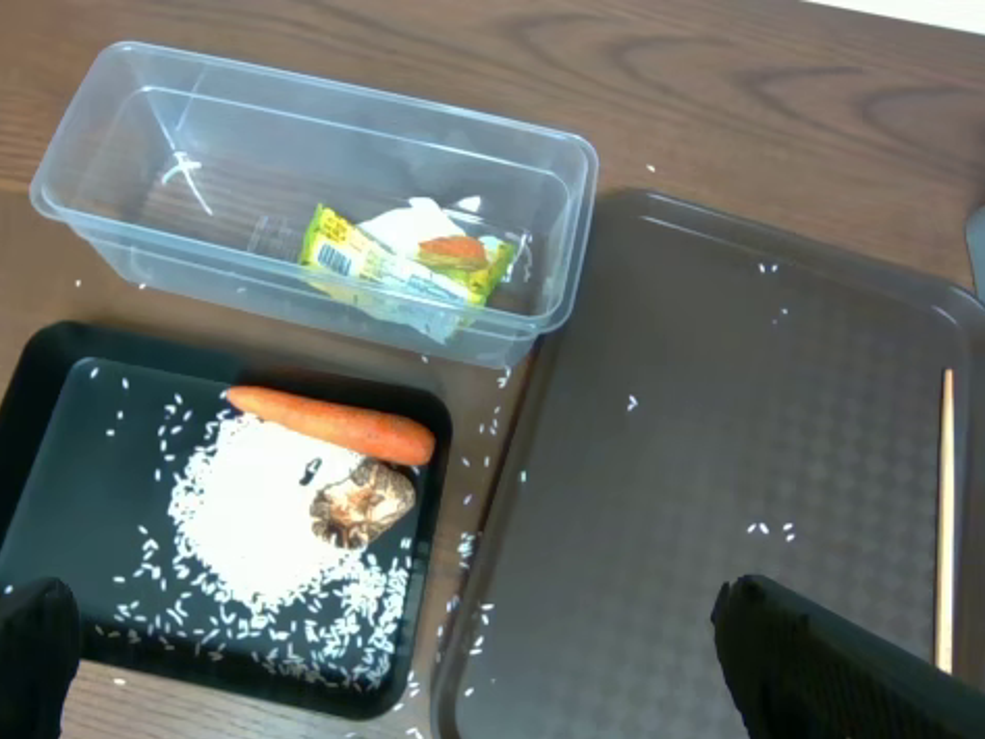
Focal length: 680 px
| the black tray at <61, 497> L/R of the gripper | left |
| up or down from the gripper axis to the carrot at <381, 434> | down |
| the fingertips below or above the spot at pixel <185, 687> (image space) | above |
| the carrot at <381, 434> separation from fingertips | 316 millimeters |
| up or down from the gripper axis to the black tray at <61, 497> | down |
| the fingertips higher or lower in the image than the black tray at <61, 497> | lower |
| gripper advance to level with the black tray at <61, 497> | 272 millimeters |
